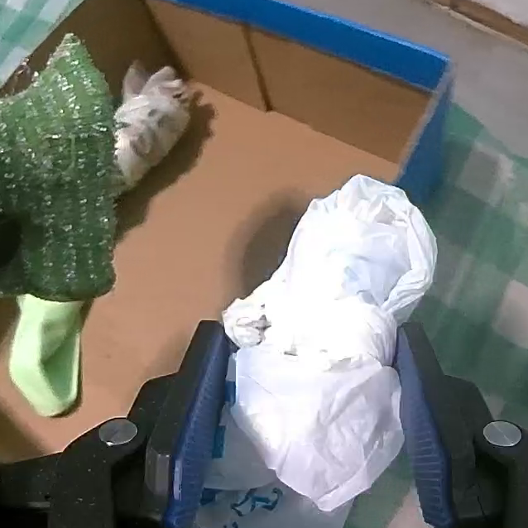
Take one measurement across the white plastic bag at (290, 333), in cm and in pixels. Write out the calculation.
True size ≈ 3.9 cm
Endpoints: (224, 322), (393, 352)
Size in pixels = sqrt((393 - 224)^2 + (352 - 322)^2) = 172 px
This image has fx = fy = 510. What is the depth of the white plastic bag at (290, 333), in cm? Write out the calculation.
Depth = focal length * true size / size in pixels = 510 * 3.9 / 172 = 11.6 cm
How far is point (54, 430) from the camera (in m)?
0.269
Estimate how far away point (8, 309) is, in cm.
30.4
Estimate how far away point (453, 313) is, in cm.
28.7
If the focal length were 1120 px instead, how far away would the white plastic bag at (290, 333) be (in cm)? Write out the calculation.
Depth = focal length * true size / size in pixels = 1120 * 3.9 / 172 = 25.4 cm
